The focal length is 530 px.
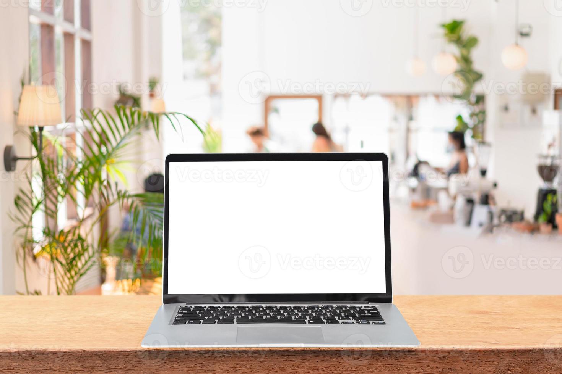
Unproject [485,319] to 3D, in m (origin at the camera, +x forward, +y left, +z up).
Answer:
(0.95, -0.37, -0.24)

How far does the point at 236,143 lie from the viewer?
24.4ft

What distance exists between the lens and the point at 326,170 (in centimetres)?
107

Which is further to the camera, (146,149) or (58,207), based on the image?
(146,149)

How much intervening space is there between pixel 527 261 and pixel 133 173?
11.7ft

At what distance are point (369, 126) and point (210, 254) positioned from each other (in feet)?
21.4

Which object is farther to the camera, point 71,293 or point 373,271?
point 71,293

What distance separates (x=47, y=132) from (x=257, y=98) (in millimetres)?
4893

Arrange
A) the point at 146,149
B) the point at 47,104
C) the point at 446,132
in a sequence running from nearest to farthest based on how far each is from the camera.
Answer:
1. the point at 47,104
2. the point at 146,149
3. the point at 446,132

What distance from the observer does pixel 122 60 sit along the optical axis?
464 centimetres

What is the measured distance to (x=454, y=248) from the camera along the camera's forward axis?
3.06 m

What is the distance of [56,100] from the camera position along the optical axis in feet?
6.98

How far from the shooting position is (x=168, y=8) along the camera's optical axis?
646 cm

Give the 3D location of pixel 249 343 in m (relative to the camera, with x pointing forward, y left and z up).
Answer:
(0.82, 0.05, -0.24)

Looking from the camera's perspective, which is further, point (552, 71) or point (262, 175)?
point (552, 71)

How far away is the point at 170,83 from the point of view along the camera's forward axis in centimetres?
698

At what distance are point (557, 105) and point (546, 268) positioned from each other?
12.2 feet

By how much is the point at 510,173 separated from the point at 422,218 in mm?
2941

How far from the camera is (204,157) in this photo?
41.4 inches

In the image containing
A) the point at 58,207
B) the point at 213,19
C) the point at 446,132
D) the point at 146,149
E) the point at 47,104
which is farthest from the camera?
the point at 213,19

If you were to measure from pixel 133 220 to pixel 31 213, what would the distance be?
0.64 metres

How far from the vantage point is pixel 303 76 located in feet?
23.5

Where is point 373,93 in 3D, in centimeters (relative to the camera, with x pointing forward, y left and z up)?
(720, -127, 128)
